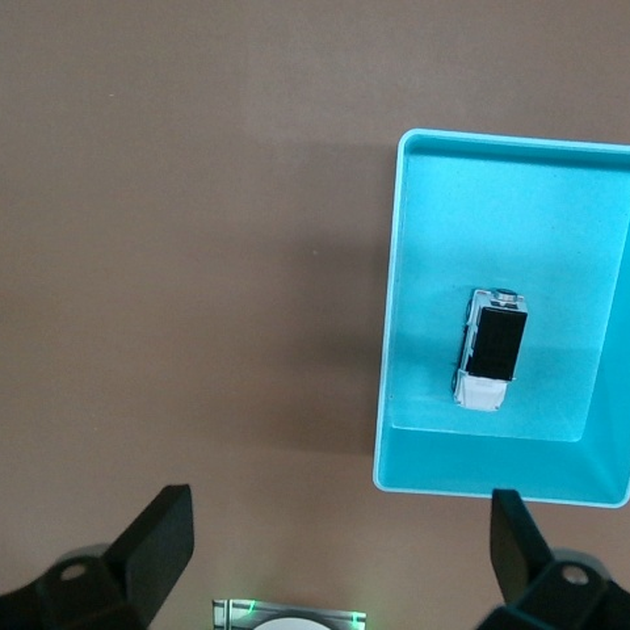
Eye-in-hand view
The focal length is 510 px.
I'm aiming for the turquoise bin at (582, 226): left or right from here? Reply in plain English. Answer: For alignment with the turquoise bin at (582, 226), the direction of travel is right.
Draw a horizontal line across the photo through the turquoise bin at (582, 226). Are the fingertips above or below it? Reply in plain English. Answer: The fingertips appear below the turquoise bin at (582, 226) in the photo.
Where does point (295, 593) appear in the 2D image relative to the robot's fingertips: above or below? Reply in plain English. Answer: Point (295, 593) appears below the robot's fingertips in the 2D image.
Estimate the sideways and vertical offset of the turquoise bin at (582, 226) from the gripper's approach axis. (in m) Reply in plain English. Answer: In the end effector's frame, pointing the fingers straight at the turquoise bin at (582, 226) calls for a shift of 0.212m to the right and 0.109m up.
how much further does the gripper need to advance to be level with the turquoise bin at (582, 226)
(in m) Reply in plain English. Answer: The fingertips would draw level with the turquoise bin at (582, 226) after a forward move of 0.346m.
